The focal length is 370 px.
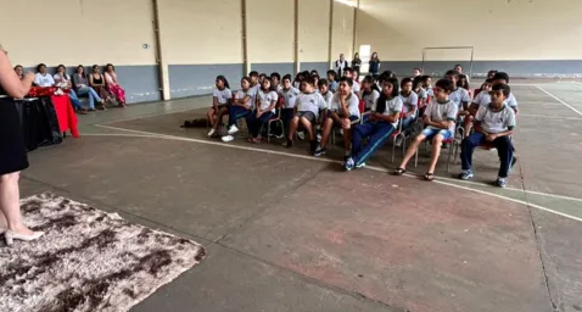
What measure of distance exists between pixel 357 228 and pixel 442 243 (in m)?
0.56

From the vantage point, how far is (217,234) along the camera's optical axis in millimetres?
2589

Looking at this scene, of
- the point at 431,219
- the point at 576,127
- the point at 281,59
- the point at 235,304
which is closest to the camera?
the point at 235,304

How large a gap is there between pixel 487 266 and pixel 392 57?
19.9 meters

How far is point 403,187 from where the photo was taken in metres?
3.63

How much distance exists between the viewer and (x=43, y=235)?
2415mm

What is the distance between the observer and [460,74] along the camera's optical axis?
6.09m

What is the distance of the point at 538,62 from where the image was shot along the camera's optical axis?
1815cm

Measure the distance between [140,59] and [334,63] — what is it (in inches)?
494

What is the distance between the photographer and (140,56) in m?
9.33

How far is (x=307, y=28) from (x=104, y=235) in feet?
52.2

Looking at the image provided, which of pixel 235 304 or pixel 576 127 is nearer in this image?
pixel 235 304

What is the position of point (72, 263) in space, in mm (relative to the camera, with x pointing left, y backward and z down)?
(1307, -2136, 639)

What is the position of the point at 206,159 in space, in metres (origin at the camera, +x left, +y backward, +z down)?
(1.04, -4.44, 0.03)

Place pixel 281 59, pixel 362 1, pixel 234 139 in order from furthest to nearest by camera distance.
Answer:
1. pixel 362 1
2. pixel 281 59
3. pixel 234 139

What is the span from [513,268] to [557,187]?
5.98ft

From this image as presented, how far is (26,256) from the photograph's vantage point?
219 centimetres

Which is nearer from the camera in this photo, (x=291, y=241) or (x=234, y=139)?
(x=291, y=241)

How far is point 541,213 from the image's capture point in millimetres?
3104

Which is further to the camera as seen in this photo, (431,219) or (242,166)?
(242,166)

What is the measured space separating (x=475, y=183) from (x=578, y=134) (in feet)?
11.1

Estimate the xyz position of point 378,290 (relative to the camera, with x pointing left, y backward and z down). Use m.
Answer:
(-0.45, -2.09, 0.72)

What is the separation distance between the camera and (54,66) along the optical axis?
24.6 feet
